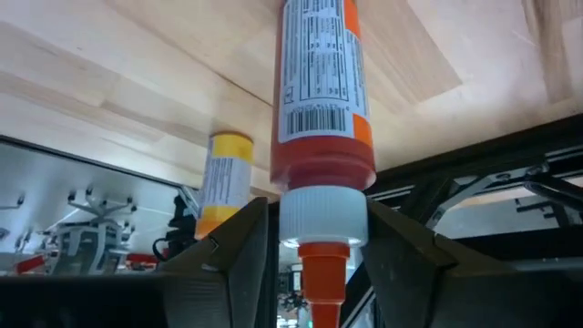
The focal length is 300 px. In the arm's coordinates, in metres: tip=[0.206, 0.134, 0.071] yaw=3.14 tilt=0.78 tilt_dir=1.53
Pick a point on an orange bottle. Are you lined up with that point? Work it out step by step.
Orange bottle: pixel (319, 91)
Where the gripper would land if lowered straight down: (317, 47)
Error right in the image ≈ -0.002 m
Error up in the image ≈ 0.029 m (as if seen from straight overhead; perspective puts the point's pixel below the landing spot)
Image right, in the arm's axes = (cos(yaw), sin(yaw)) = (cos(3.14), sin(3.14)) = (-1.000, 0.002)
Image up, in the arm's axes = (-sin(yaw), cos(yaw)) = (-0.002, -1.000)
Move = error right * image right + error up * image up = -0.002 * (-1.000, 0.002) + 0.029 * (-0.002, -1.000) = (0.002, -0.029) m
New position = tip + move = (0.206, 0.134) + (0.002, -0.029) = (0.208, 0.105) m
Distance to move = sqrt(0.002^2 + (-0.029)^2) = 0.029 m
Lined up (within 0.02 m)? 0.029 >= 0.02, so no
